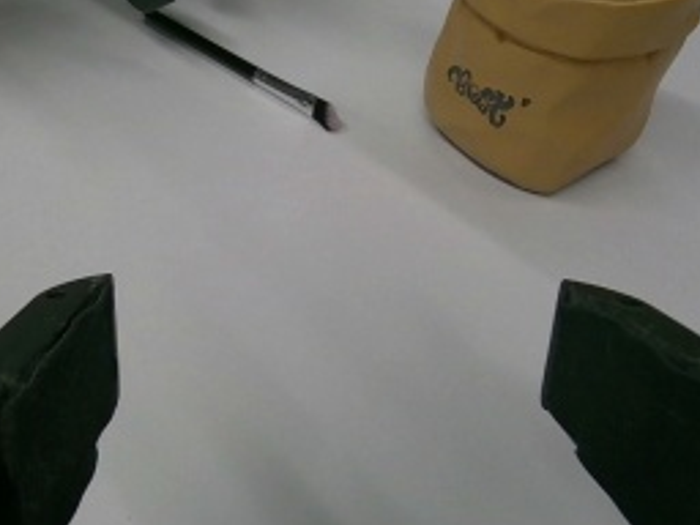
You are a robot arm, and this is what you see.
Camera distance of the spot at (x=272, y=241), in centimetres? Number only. 21.9
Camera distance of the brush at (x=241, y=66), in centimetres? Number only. 28.9
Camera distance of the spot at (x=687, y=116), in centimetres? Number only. 27.4
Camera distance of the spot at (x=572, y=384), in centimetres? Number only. 9.6
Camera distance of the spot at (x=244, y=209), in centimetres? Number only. 23.0
